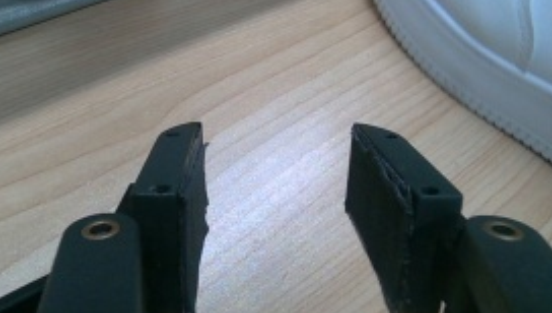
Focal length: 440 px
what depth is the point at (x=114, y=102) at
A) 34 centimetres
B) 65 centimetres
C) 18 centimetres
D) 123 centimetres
C) 18 centimetres
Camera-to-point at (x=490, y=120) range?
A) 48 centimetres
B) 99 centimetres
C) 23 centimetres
C) 23 centimetres
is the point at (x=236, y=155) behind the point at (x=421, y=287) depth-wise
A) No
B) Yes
B) Yes
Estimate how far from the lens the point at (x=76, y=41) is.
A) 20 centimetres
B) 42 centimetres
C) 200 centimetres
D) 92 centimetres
A) 20 centimetres
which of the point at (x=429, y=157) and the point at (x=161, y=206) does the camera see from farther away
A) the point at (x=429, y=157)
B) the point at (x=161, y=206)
A) the point at (x=429, y=157)
